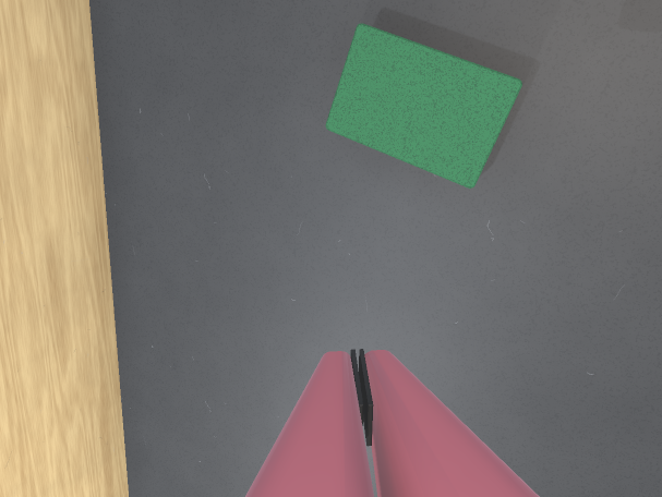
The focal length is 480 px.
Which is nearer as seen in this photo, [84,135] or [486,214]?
[486,214]

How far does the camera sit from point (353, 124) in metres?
0.333

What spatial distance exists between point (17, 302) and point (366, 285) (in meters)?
0.294

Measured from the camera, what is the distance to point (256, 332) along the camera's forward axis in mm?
459

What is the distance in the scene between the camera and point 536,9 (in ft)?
0.994

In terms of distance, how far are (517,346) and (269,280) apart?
0.214 m

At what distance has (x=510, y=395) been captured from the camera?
1.273 ft

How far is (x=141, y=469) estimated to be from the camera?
585 mm

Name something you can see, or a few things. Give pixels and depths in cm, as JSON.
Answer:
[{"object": "sponge", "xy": [421, 105], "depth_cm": 31.3}]

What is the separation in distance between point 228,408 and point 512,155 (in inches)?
14.46

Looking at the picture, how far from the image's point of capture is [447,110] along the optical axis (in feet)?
1.013

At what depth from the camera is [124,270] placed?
495mm

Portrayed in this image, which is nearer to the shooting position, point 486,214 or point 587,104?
point 587,104

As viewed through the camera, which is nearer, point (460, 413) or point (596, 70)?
point (596, 70)

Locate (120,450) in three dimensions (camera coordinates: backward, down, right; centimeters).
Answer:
(-57.6, 24.0, -25.0)

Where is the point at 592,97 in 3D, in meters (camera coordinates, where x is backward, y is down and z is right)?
(-0.307, -0.096, 0.166)

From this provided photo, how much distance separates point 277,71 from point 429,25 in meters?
0.119

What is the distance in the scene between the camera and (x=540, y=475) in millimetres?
401
